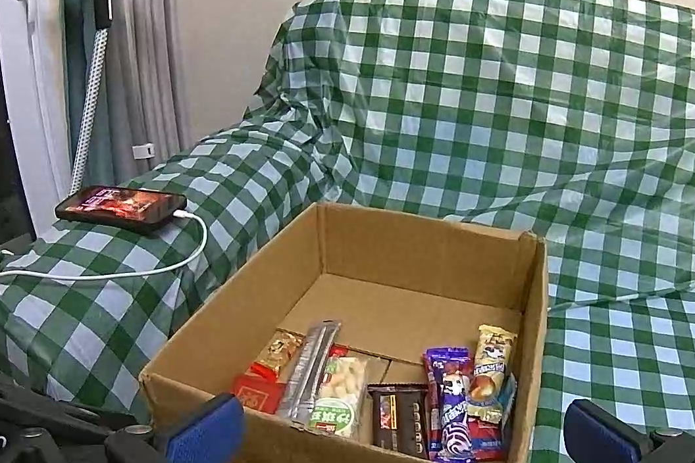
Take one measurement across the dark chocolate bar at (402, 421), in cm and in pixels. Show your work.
Physical size ≈ 4.7 cm
Edges: (371, 422), (427, 421)
Size in pixels = √((427 − 371)² + (422 − 421)²) = 56 px
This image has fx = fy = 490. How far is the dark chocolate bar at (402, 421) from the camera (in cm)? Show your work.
Distance from the camera = focal length × physical size ÷ size in pixels = 490 × 4.7 ÷ 56 = 41.1 cm
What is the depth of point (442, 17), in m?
0.74
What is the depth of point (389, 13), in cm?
76.0
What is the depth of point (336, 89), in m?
0.81
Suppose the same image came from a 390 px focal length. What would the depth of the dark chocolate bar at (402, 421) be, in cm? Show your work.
Distance from the camera = focal length × physical size ÷ size in pixels = 390 × 4.7 ÷ 56 = 32.7 cm
